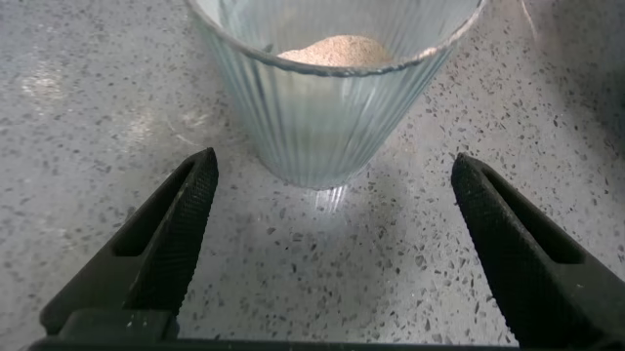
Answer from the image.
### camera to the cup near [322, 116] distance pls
That's 8.6 cm.

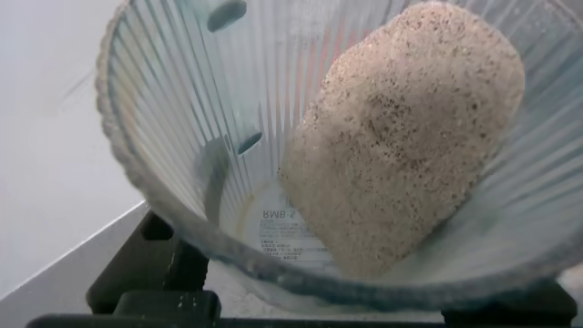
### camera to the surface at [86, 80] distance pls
That's 35.2 cm.

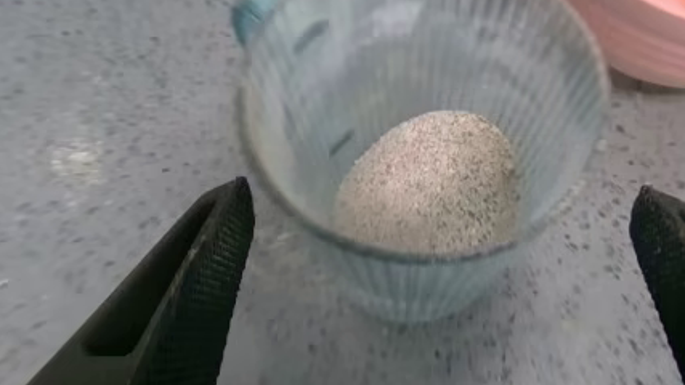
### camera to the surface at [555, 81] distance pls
That's 13.4 cm.

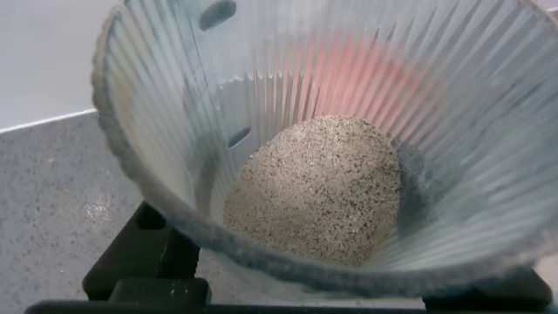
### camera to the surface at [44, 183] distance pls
That's 29.4 cm.

